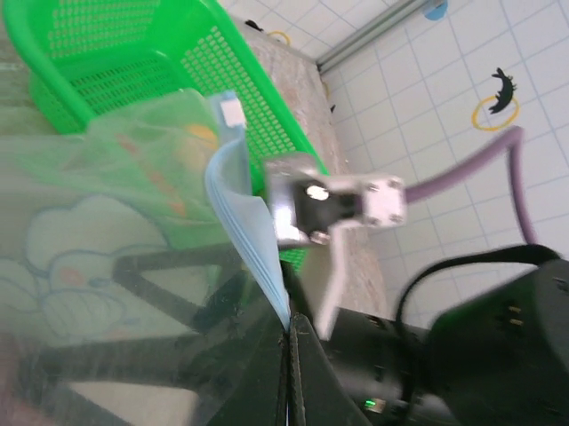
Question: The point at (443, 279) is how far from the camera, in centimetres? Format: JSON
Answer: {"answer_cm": 73.9}

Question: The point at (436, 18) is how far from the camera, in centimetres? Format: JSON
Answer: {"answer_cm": 72.8}

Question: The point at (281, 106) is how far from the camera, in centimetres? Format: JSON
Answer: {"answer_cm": 46.3}

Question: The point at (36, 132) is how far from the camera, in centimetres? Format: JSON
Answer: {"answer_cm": 32.1}

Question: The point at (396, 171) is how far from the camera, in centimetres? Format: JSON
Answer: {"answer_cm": 79.3}

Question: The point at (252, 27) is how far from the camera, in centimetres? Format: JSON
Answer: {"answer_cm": 69.2}

